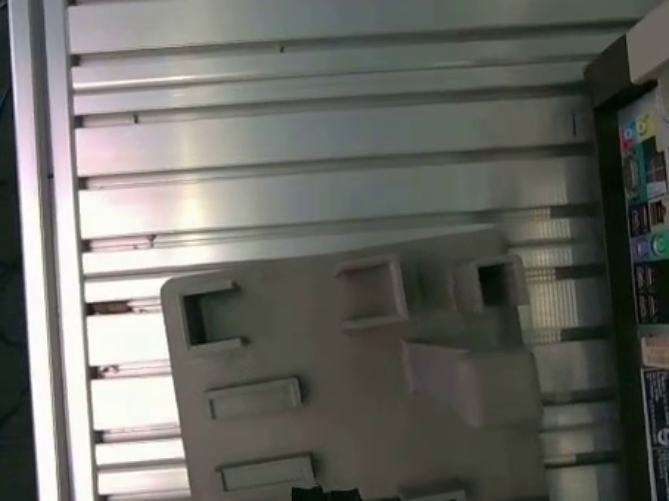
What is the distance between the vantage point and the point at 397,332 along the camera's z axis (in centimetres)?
35.9

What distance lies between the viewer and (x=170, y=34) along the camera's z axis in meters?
0.37

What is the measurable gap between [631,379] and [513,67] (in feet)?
0.69

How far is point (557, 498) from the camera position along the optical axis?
36.6 cm

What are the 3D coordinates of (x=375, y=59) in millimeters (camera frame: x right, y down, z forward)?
(25, -121, 384)

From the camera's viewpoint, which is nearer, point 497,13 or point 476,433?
point 476,433

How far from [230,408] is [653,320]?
0.829ft

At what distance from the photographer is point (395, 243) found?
0.37 m

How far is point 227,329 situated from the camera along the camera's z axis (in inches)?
13.78

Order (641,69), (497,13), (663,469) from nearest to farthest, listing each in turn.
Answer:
(641,69), (663,469), (497,13)

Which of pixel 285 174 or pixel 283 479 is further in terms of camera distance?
pixel 285 174

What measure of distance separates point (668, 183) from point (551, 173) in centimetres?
7.0

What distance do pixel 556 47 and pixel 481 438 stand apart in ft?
0.83

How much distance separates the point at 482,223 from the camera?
380mm

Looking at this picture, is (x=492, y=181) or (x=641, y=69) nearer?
(x=641, y=69)

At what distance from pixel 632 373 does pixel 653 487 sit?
0.07 m

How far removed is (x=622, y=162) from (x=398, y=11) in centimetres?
16.8

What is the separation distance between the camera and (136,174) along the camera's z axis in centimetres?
36.2

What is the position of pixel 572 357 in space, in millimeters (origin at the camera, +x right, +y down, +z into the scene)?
(150, 68, 376)

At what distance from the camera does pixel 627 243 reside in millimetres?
368

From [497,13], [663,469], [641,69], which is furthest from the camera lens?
[497,13]

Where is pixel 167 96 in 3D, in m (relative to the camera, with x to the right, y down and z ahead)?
(-0.106, -0.097, 0.368)

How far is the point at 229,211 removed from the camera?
0.36m
